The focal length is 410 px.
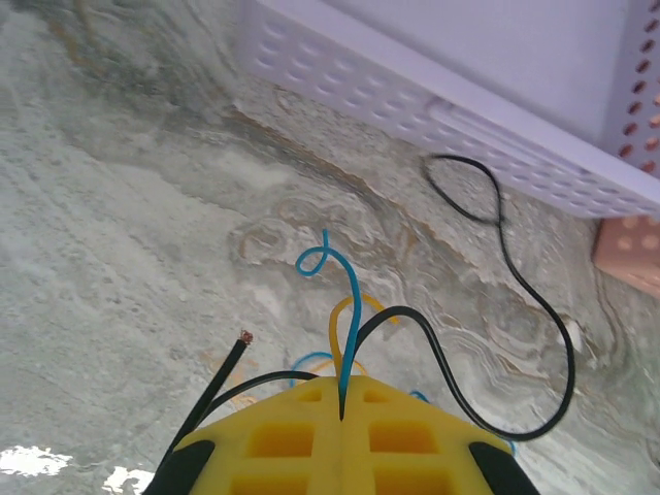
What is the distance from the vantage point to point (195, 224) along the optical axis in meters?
0.19

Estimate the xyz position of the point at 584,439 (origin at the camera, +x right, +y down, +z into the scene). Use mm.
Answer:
(165, 127, 266)

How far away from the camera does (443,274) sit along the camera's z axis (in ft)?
0.77

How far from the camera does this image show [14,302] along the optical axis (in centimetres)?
16.7

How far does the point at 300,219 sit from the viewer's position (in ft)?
0.68

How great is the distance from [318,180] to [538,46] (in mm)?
175

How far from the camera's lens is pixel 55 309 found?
17.2 centimetres

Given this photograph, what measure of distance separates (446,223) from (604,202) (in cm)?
8.5

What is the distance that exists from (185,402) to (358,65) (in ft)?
0.54

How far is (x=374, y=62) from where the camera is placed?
13.5 cm

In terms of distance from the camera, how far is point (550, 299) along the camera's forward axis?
0.26 metres

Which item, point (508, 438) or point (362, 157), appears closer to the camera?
point (362, 157)

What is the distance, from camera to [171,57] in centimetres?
18.9

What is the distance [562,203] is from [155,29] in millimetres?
241

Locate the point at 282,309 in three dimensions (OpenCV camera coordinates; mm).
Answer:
(-27, 31, 204)

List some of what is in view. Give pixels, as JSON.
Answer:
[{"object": "blue cable", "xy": [357, 305]}, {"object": "black cable", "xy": [543, 301]}]

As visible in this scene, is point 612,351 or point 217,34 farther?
point 612,351

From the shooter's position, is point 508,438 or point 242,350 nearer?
point 242,350
